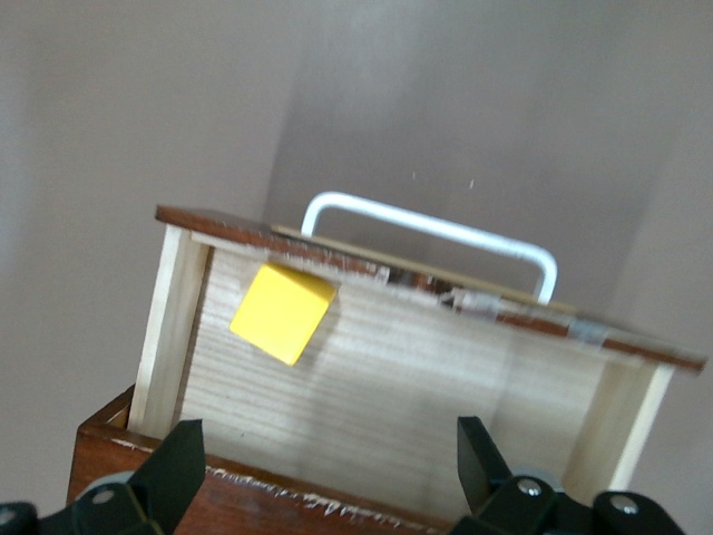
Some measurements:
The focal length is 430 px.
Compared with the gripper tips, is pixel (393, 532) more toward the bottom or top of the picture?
Pixel (393, 532) is closer to the bottom edge than the gripper tips.
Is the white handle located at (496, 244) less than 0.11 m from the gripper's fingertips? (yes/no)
No
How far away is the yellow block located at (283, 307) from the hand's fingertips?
The gap between the jaw tips and the yellow block located at (283, 307) is about 0.117 m.
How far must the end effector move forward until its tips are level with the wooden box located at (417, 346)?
To be level with the wooden box located at (417, 346), the gripper must still advance 0.152 m.
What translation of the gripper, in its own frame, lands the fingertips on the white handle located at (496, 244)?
The fingertips will meet the white handle located at (496, 244) after a gripper-frame move of 0.100 m to the right, 0.062 m up and 0.120 m forward.
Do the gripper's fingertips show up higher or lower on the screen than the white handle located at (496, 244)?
The gripper's fingertips are lower in the camera image.
